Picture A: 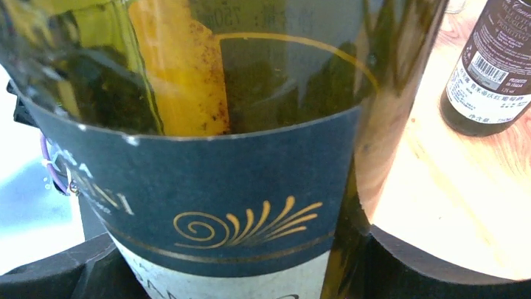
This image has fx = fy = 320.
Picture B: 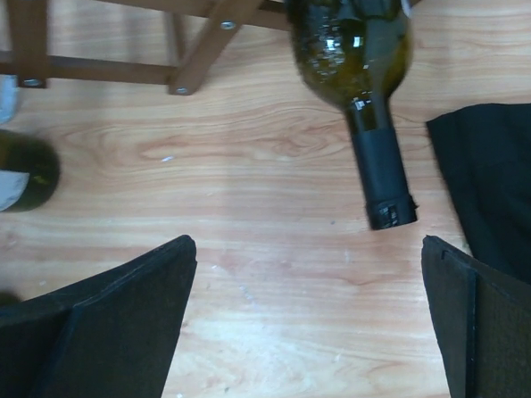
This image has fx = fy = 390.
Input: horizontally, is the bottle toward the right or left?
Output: left
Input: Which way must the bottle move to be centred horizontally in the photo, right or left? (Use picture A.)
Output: left
